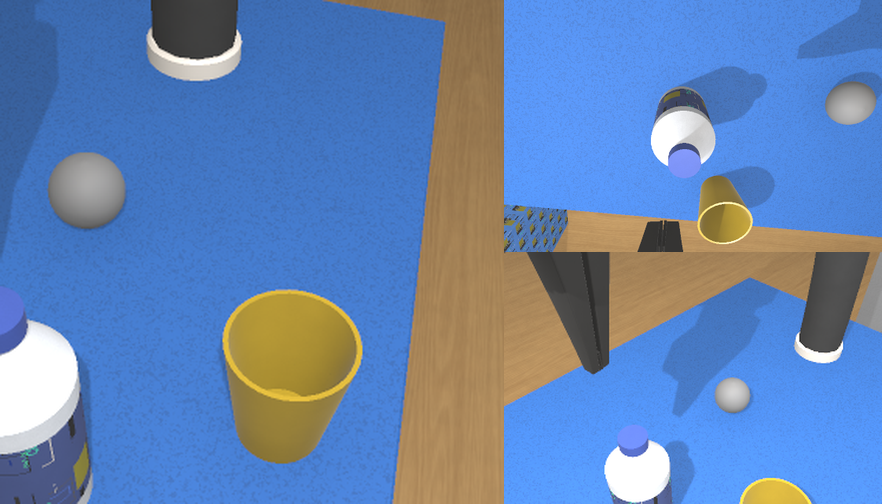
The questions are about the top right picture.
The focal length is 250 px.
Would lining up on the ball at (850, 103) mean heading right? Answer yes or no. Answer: Yes.
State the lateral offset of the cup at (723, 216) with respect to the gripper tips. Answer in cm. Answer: 7.9 centimeters right.
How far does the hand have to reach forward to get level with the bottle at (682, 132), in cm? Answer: 11.9 centimeters.
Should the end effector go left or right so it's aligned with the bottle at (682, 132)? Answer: Right.
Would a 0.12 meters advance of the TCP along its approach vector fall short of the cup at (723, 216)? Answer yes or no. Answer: Yes.
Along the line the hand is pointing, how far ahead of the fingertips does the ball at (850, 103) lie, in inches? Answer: 7.9 inches.
